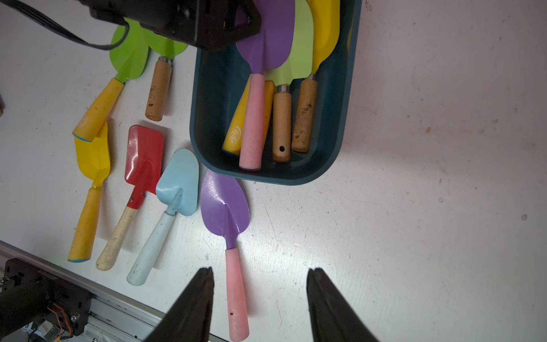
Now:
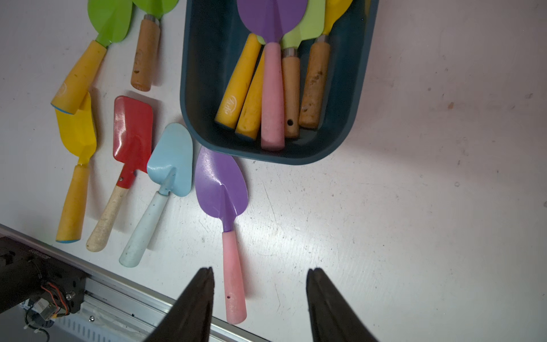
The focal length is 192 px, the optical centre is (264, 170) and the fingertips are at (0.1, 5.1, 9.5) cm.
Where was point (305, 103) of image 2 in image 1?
[297, 130]
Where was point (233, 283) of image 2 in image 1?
[236, 299]
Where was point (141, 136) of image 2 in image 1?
[152, 160]
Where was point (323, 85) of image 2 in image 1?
[312, 115]
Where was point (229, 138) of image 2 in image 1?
[233, 163]
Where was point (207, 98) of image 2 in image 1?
[213, 128]
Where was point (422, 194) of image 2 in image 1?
[410, 210]
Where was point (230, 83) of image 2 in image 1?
[235, 116]
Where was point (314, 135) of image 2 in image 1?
[309, 158]
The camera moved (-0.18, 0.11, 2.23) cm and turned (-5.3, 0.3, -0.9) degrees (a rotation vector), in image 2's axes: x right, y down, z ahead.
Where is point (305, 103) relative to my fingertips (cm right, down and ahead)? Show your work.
Same point in image 1: (297, 130)
Lens distortion: small
With the camera's turn undone = (297, 130) rotated by (5.3, -0.3, 0.9) degrees = (298, 112)
Disparity in y = 112 - 103 = 9 px, too small to triangulate
Depth by eye ≈ 20.5 cm
Right of the camera ≈ 4.4 cm
Down from the camera ≈ -6.8 cm
Offset = (right, down, depth) - fingertips = (4.4, -6.8, 20.5) - (0.1, 5.1, 9.5) = (4.3, -11.9, 11.0) cm
Between the fingers? no
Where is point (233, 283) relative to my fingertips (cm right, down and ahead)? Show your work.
Same point in image 1: (236, 299)
Lens distortion: small
With the camera's turn undone = (236, 299) rotated by (5.3, -0.3, 0.9) degrees = (235, 274)
Disparity in y = 274 - 283 = -9 px, too small to triangulate
Depth by eye ≈ 23.7 cm
Right of the camera ≈ -3.8 cm
Down from the camera ≈ 13.0 cm
Offset = (right, down, depth) - fingertips = (-3.8, 13.0, 23.7) - (0.1, 5.1, 9.5) = (-3.9, 7.9, 14.2) cm
Between the fingers? no
